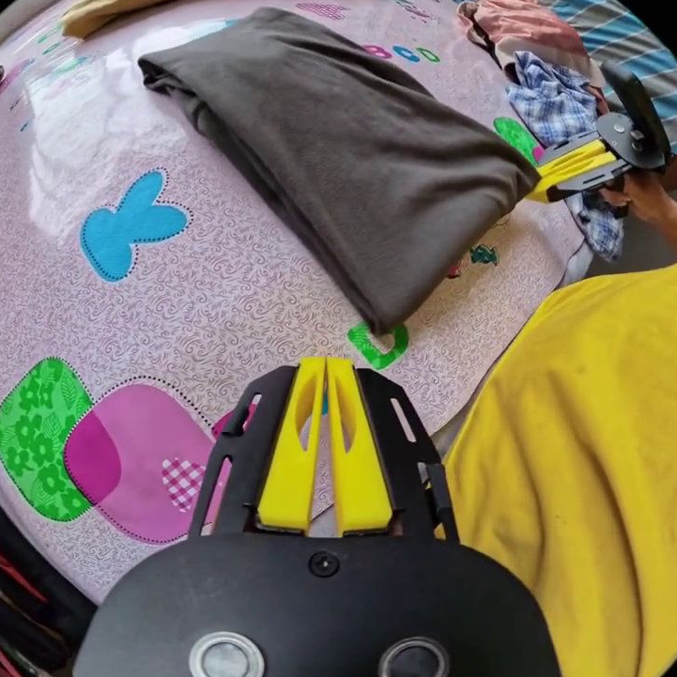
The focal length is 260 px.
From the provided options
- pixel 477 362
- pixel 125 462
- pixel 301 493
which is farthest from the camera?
pixel 477 362

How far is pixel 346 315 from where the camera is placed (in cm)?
20.7

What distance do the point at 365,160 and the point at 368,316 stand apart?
135 mm

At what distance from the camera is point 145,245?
16.7 cm

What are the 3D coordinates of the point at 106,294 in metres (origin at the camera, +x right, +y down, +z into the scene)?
(-0.178, -0.040, 0.155)

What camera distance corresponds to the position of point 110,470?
14.3 centimetres

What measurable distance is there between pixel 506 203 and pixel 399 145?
0.398 ft

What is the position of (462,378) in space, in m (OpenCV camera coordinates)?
(0.117, 0.036, 0.232)

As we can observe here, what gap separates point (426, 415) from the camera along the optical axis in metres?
0.215

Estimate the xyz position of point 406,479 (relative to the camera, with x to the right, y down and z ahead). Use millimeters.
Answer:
(20, 40, 69)

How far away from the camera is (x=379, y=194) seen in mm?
200

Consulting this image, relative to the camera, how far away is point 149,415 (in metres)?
0.158

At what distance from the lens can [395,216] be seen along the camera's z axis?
20.2 centimetres

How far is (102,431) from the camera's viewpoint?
5.71 inches

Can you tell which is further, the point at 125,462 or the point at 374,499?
the point at 125,462

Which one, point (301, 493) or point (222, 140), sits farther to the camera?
point (222, 140)

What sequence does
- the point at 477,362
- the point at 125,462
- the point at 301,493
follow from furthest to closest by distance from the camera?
the point at 477,362, the point at 125,462, the point at 301,493

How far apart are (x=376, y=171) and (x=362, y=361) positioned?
0.160 metres

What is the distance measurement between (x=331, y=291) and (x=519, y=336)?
0.210m

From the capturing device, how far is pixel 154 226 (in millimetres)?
170

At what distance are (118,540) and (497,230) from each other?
0.505 m

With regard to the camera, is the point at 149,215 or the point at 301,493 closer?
the point at 301,493

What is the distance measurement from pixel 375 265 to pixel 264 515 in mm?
181
